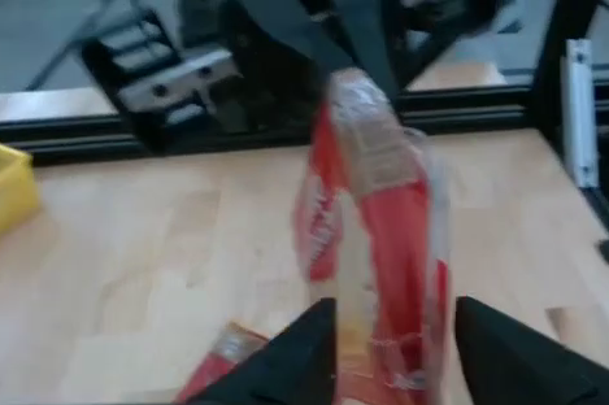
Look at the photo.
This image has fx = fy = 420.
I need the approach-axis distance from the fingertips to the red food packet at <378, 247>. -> 0.009 meters
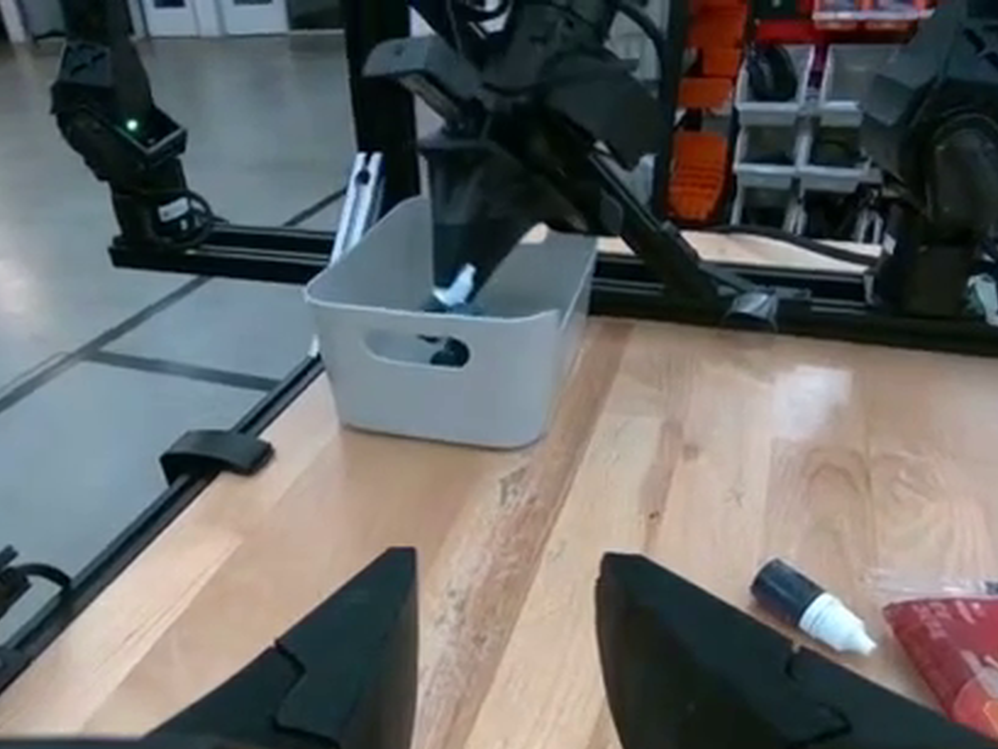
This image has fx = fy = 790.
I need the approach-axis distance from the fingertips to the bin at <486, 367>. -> 0.291 meters
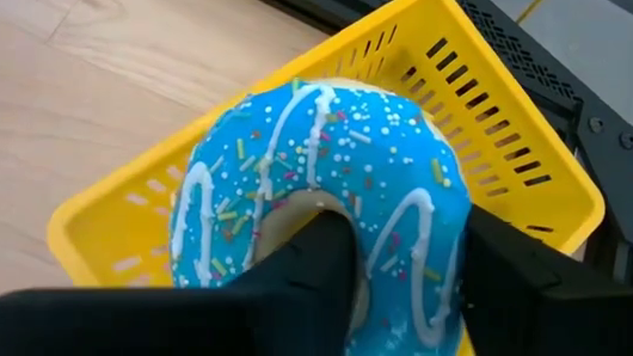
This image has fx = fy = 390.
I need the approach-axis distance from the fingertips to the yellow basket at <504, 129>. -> 0.060 meters
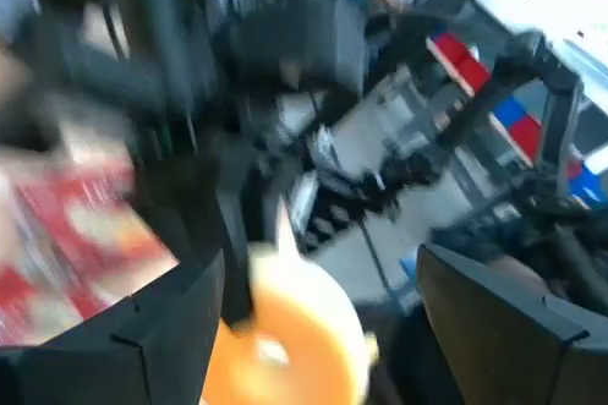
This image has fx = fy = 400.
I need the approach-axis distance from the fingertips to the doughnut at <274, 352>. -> 0.033 meters
